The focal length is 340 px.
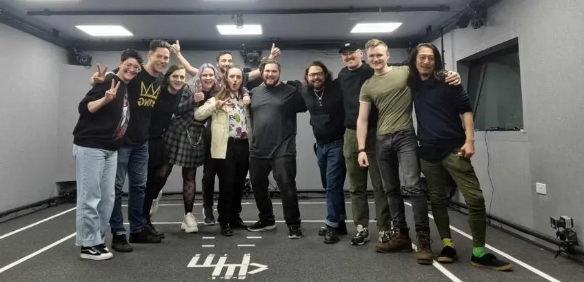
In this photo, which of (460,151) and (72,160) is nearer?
(460,151)

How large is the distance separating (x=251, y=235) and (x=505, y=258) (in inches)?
76.1

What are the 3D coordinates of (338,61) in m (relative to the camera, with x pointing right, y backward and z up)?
(0.77, -5.55, 1.31)

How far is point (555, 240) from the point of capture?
2.49 metres

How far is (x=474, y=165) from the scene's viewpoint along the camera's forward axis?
13.0 ft

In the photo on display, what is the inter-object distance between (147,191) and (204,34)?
288 centimetres

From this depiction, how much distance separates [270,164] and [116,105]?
4.09 feet

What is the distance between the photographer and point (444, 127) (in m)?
2.12

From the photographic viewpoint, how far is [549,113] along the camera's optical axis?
106 inches

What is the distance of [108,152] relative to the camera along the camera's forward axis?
7.55 ft

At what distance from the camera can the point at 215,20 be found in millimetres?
4375

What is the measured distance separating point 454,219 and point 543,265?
4.48 feet

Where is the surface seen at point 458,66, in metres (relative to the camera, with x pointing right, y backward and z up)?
(2.13, -4.32, 0.95)

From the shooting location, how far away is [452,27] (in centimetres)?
438

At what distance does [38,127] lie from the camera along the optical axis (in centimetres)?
462

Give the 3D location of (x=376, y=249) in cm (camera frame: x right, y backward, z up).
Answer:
(61, -244, -78)

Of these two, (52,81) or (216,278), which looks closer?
(216,278)

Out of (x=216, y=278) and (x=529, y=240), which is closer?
(x=216, y=278)

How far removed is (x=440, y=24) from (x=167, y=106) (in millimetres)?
3788

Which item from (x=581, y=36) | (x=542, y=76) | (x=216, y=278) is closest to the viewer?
(x=216, y=278)

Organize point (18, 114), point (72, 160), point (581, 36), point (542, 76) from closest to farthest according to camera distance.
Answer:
point (581, 36) < point (542, 76) < point (18, 114) < point (72, 160)

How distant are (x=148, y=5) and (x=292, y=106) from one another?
7.50ft

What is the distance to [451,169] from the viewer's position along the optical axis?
6.97ft
